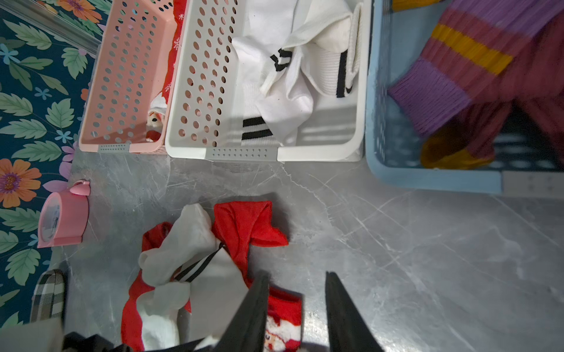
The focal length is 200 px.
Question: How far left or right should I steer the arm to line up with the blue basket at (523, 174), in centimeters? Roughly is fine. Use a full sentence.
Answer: Centering the tool tip on the blue basket at (523, 174) calls for a sideways translation of 11cm right.

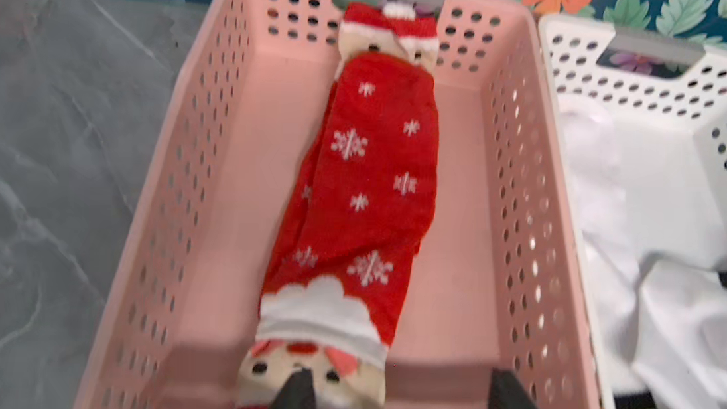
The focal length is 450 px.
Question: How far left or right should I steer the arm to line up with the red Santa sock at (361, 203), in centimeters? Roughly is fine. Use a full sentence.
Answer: Centering the tool tip on the red Santa sock at (361, 203) calls for a sideways translation of 3cm left.

